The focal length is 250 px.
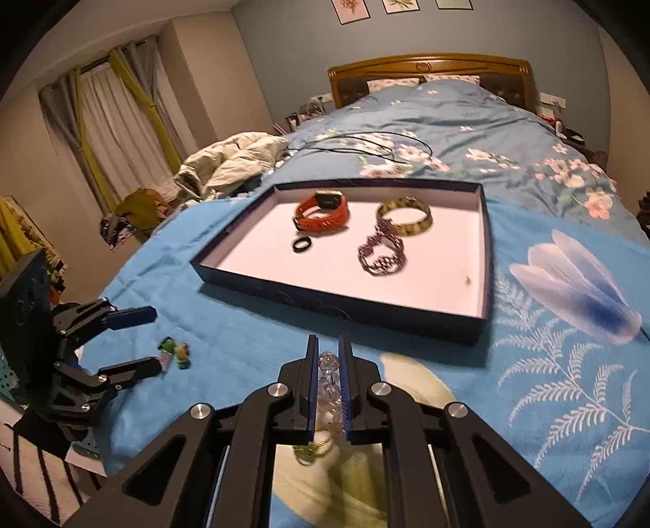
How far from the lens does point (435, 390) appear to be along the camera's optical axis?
0.132 meters

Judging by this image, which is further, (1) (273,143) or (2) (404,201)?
(1) (273,143)

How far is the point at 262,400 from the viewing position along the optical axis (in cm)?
7.3

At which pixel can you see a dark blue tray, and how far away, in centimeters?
(337, 303), 17.6 centimeters

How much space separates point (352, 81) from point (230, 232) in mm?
2259

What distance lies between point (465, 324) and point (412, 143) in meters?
0.804

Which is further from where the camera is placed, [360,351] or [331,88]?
[331,88]

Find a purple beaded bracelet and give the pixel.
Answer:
(382, 252)

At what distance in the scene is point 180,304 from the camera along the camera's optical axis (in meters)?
0.264

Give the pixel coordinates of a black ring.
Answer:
[302,245]

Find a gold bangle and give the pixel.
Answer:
[404, 215]

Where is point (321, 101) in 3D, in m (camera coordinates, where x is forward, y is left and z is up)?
(2.079, 0.052, 1.852)

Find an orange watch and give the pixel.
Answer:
[323, 211]

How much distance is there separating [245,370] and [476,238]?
24.1 cm

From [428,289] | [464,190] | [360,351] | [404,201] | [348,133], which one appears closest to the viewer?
[360,351]

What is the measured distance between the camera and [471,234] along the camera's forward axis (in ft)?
0.711

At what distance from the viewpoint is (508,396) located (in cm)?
11.1

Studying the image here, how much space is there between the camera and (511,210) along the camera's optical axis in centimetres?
21.8

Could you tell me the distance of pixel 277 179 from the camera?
1.967ft

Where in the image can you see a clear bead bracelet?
(328, 380)

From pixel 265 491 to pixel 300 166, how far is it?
26.08 inches

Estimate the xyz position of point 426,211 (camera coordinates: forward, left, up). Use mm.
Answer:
(254, -111, 77)

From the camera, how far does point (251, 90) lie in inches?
83.83
